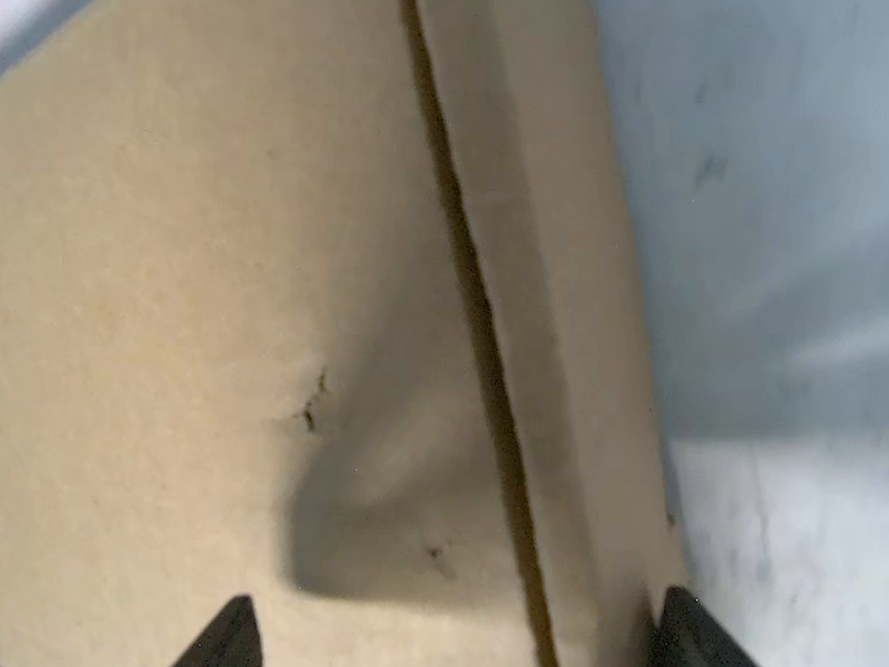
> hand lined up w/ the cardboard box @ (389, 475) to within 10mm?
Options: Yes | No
No
